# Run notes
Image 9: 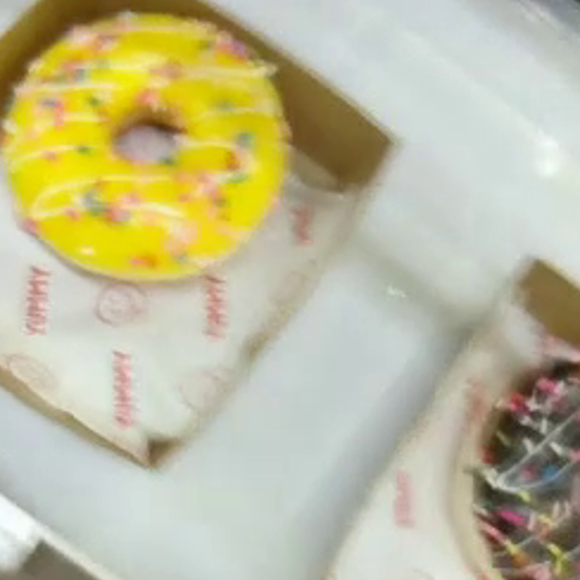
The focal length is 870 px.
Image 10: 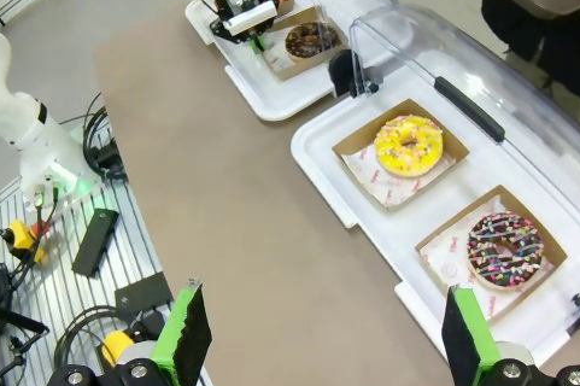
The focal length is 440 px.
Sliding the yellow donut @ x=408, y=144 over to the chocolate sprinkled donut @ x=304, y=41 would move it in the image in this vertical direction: up.
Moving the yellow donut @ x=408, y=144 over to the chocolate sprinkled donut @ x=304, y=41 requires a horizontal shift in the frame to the left.
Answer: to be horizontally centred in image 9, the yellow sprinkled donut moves right.
